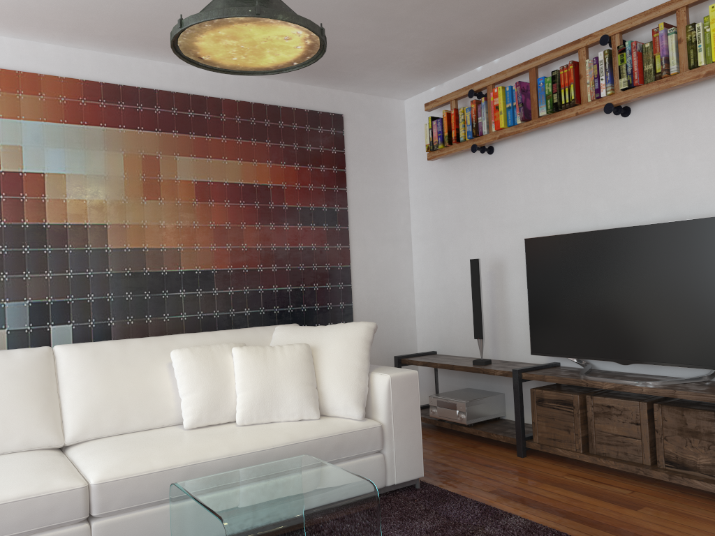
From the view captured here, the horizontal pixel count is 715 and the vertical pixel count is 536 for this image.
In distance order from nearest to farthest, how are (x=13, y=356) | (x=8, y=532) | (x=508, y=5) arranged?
(x=8, y=532), (x=13, y=356), (x=508, y=5)

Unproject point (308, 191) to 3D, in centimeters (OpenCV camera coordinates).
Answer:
(-35, -55, 443)

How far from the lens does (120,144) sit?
3723mm

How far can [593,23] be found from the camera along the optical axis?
3534 millimetres

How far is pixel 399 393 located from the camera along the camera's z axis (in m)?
3.01

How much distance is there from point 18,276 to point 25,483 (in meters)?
1.57

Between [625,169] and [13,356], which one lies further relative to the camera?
[625,169]

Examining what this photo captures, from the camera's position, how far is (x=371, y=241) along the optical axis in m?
4.73

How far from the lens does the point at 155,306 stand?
3.79 metres

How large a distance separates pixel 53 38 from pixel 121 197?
0.94 m

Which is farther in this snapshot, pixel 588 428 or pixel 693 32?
pixel 588 428

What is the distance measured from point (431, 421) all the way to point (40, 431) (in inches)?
98.6

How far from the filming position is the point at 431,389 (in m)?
4.80

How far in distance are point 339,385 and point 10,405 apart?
143 cm

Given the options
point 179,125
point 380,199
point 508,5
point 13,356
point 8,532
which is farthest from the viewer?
point 380,199

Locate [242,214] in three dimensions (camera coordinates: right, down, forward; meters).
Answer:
(-0.77, -0.36, 4.14)

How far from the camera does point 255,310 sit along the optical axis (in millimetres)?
4154

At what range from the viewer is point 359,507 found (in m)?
2.08

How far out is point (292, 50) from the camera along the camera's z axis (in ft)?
7.79

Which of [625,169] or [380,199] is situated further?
[380,199]

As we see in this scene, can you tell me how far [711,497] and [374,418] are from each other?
156 cm

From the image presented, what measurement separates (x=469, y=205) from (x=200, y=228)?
1.86 m

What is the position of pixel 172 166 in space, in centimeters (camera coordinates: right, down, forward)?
(-116, -64, 389)
